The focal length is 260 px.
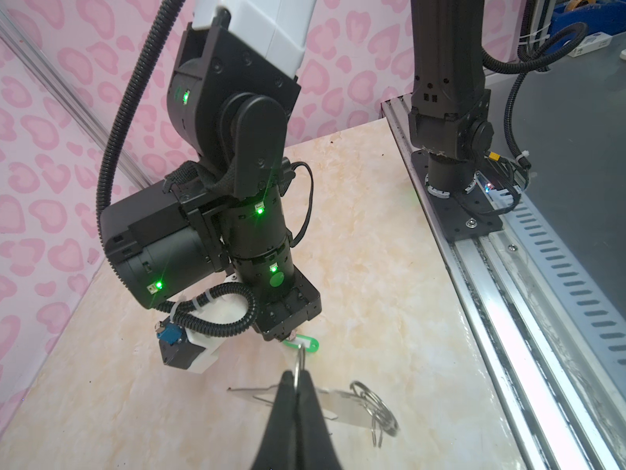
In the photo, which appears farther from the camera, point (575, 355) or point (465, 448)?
point (575, 355)

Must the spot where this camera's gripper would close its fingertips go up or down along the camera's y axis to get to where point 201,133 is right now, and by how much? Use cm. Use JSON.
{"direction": "up", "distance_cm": 10.3}

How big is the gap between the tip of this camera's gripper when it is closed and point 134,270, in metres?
0.126

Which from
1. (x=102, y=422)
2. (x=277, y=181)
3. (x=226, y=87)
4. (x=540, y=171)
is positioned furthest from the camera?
(x=540, y=171)

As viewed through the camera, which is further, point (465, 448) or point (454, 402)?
point (454, 402)

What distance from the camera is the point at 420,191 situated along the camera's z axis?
45.7 cm

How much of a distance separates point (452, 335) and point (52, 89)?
915 mm

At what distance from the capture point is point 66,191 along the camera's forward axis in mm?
572

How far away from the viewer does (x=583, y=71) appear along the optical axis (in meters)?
0.520

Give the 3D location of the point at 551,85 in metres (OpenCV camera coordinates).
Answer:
(0.438, -0.258, 0.523)

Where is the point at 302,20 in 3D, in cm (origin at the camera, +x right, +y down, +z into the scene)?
(-0.7, -11.0, 14.5)

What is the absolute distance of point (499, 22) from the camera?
57.2cm

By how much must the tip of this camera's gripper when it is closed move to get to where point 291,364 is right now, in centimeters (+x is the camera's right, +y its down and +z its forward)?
(-2.2, 10.6, 24.5)

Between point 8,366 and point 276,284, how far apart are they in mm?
571

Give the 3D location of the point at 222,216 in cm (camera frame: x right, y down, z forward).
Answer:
(-6.8, -1.3, 19.0)

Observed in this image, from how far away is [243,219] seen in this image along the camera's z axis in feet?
0.622

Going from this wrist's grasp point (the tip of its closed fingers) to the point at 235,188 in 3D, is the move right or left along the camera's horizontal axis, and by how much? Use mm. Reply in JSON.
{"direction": "left", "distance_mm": 40}

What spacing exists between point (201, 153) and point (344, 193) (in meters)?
0.381

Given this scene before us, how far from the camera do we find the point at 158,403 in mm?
352

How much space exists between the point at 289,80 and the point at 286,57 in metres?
0.011

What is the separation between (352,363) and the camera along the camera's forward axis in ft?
1.055

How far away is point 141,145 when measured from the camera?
0.716 metres

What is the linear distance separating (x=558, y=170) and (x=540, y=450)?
1.140 feet

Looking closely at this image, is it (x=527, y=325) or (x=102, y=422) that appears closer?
(x=527, y=325)

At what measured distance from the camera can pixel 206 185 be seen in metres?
0.167

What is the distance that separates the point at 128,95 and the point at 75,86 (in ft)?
2.354

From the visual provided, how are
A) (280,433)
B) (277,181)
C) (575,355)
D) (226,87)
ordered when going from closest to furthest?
(280,433), (226,87), (277,181), (575,355)
